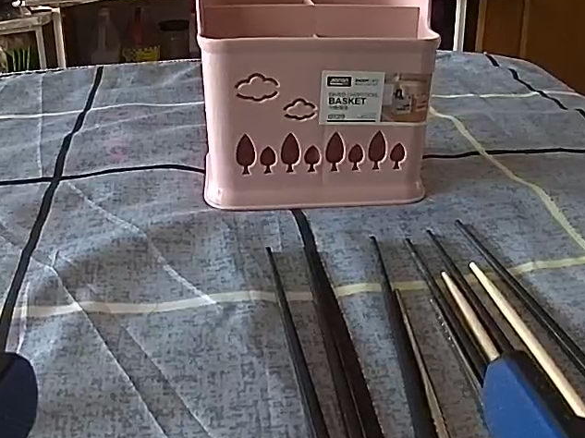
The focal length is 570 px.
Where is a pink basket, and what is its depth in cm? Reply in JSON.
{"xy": [317, 92], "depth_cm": 33.2}
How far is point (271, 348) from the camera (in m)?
0.25
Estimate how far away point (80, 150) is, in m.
0.43
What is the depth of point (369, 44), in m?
0.32
